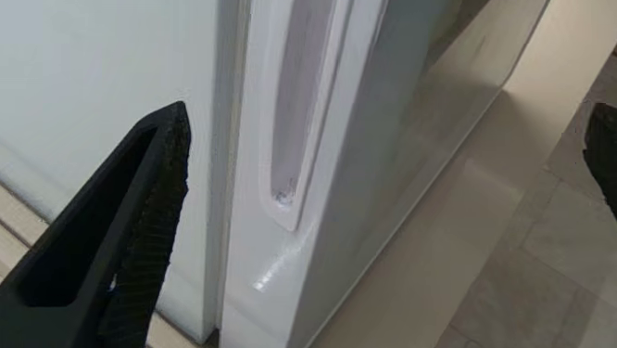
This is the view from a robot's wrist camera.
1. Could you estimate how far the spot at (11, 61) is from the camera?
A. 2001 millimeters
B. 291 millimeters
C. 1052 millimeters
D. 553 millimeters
B
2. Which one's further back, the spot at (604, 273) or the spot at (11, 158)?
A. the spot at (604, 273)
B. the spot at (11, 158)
A
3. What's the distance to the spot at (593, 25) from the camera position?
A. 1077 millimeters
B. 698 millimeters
B
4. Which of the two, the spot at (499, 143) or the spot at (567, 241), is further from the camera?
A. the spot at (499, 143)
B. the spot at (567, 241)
B
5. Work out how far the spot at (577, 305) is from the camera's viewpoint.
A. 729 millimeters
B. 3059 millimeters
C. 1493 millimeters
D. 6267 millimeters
C
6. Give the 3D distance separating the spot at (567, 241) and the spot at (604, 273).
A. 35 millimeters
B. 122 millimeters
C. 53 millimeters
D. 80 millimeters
B
